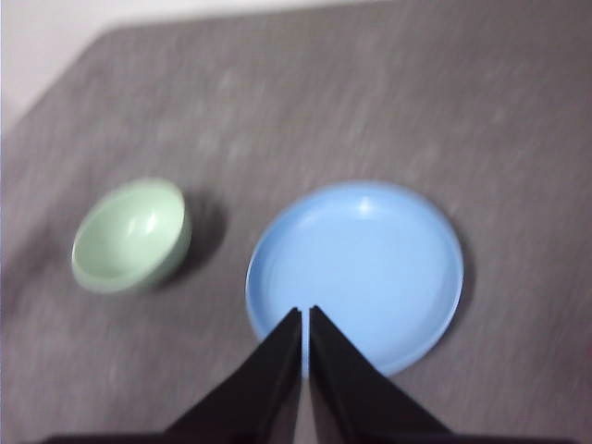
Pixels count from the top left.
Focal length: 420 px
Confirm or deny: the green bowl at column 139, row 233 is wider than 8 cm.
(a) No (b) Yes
(b)
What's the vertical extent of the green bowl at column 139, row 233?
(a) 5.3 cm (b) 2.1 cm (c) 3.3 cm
(a)
